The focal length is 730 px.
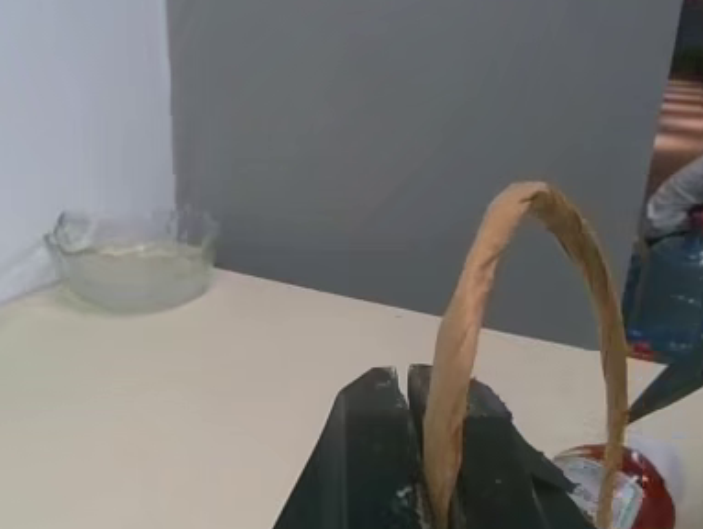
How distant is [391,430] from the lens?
0.236ft

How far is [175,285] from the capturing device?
0.68 metres

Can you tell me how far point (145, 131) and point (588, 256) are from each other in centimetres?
77.5

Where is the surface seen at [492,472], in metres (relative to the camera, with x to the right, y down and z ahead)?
(0.013, 0.020, 0.066)

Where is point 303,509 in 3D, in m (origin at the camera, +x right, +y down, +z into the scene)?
(-0.004, 0.023, 0.066)

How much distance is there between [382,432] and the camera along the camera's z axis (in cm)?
7.2

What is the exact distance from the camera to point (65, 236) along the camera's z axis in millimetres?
720

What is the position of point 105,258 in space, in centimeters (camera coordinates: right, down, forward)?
(-22.0, -0.5, 64.8)

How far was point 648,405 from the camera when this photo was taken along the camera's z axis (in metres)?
0.36

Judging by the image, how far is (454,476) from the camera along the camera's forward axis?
0.07m

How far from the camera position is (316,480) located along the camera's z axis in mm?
68

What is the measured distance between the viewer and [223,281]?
766 millimetres

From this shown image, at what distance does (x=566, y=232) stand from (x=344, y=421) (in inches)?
1.44

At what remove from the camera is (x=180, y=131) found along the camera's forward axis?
847mm
